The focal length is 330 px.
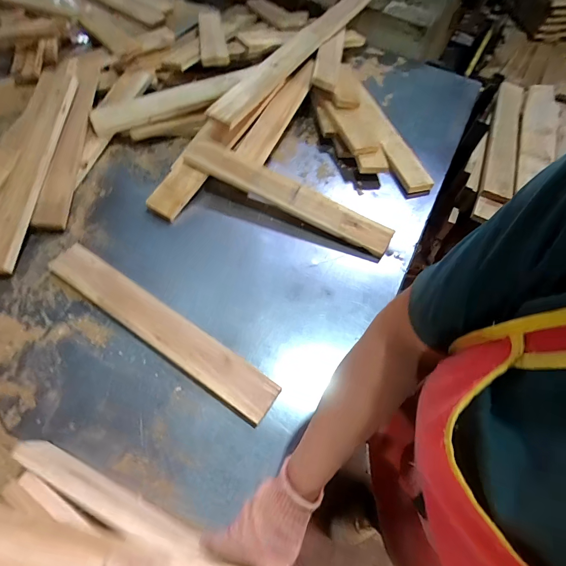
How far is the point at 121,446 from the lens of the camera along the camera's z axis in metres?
0.506

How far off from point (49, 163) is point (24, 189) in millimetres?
82

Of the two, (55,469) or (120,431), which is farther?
(120,431)

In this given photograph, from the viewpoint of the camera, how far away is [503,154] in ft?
3.272

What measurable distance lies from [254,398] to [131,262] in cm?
38.5

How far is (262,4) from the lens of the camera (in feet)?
4.175

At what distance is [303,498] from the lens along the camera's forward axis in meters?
0.362

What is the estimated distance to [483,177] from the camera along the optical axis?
1.007m

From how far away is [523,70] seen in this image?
2071mm

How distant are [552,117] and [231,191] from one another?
1.205 metres

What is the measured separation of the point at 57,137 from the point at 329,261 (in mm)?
691

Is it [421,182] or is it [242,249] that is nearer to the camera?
[242,249]

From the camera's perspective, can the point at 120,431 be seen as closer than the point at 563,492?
No

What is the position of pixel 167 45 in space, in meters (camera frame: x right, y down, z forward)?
(-0.376, -0.770, 1.078)

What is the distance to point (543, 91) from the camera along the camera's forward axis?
1105 millimetres

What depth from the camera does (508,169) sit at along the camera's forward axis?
102.9cm

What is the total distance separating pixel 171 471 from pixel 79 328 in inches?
12.00

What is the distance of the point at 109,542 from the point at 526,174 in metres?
1.150

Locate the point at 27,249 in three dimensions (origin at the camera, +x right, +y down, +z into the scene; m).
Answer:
(-0.540, -0.070, 0.701)

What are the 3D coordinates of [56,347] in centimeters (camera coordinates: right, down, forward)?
(-39.4, 11.2, 57.7)

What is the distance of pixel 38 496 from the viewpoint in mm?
410

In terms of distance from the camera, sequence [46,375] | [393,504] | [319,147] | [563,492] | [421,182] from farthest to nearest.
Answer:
1. [319,147]
2. [421,182]
3. [393,504]
4. [46,375]
5. [563,492]

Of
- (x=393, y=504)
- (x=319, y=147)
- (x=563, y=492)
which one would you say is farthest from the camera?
(x=319, y=147)
